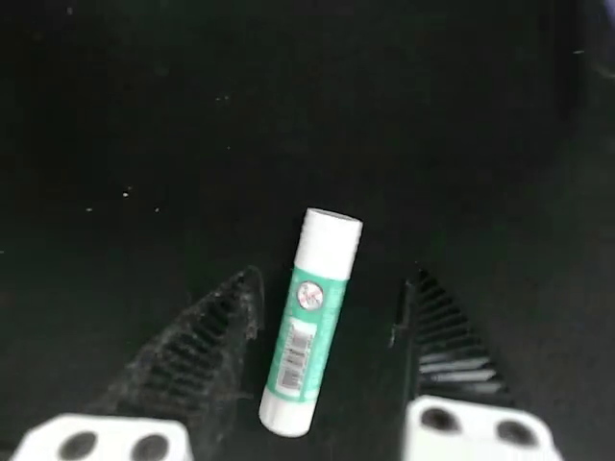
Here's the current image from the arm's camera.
Of the two, the point at [515, 291] and the point at [360, 218], the one nearest the camera is the point at [360, 218].
Looking at the point at [450, 258] and the point at [286, 397], the camera sits closer to the point at [286, 397].
Comparing the point at [75, 124] and the point at [397, 116], the smaller distance from the camera belongs to the point at [75, 124].
The camera sees the white-and-green glue stick at [313, 331] at a depth of 15.5 centimetres.
From the look of it, the point at [394, 177] is 17.2 centimetres from the camera.
The 3D distance between the white-and-green glue stick at [313, 331] and the point at [360, 218] comes to 4.8 centimetres.
